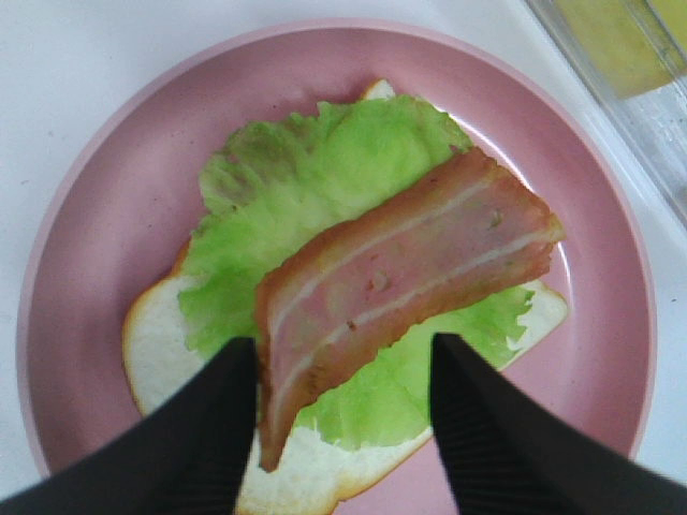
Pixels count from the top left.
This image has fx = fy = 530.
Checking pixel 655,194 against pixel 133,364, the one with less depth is pixel 133,364.
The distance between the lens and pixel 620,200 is 19.1 centimetres.
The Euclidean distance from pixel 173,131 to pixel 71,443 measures 10.5 centimetres.
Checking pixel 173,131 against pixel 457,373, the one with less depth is pixel 457,373.
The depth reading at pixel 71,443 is 16.8 centimetres.
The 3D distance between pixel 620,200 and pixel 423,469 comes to 12.3 centimetres.
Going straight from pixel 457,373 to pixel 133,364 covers 11.0 centimetres.
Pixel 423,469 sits 20.1 centimetres from the camera.
